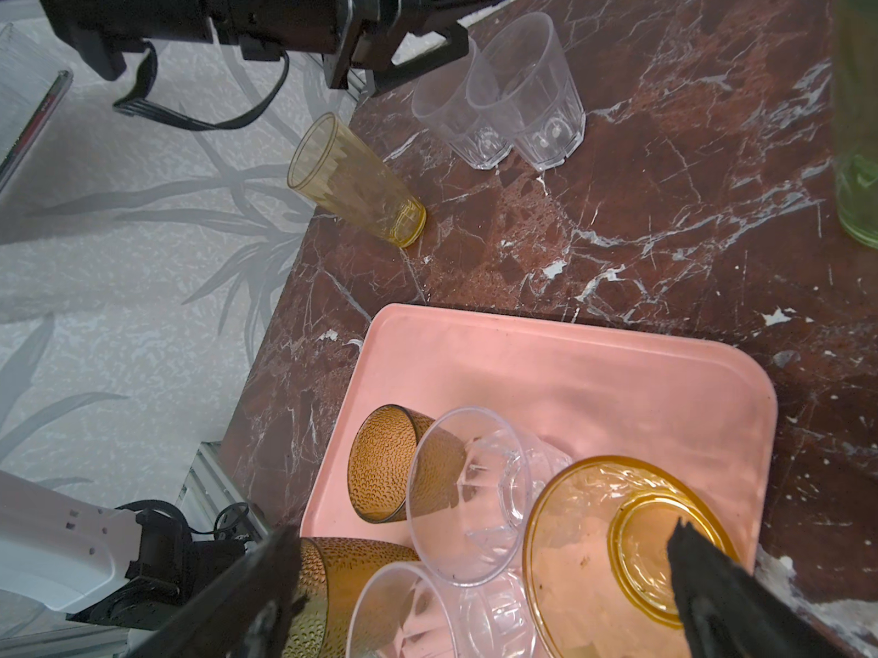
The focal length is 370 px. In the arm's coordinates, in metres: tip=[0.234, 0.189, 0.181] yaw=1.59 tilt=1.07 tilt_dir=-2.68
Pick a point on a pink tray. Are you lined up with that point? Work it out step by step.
Pink tray: pixel (667, 401)
Going straight down, the gripper lands at: (653, 531)
Offset right in the picture ≈ 0.022 m
Offset up in the picture ≈ 0.069 m
Picture right, in the arm's axes = (cos(yaw), sin(yaw)) = (cos(1.59), sin(1.59)) = (-0.019, 1.000)
Picture up, in the arm's axes = (-sin(yaw), cos(yaw)) = (-1.000, -0.019)
Move = offset right × picture right + offset up × picture up = 0.022 × (-0.019, 1.000) + 0.069 × (-1.000, -0.019) = (-0.069, 0.021) m
New position = tip + move = (0.234, 0.189) + (-0.069, 0.021) = (0.165, 0.210) m
Distance to move = √((-0.069)² + 0.021²) = 0.072 m
Lined up (within 0.02 m)? 0.072 ≥ 0.02, so no
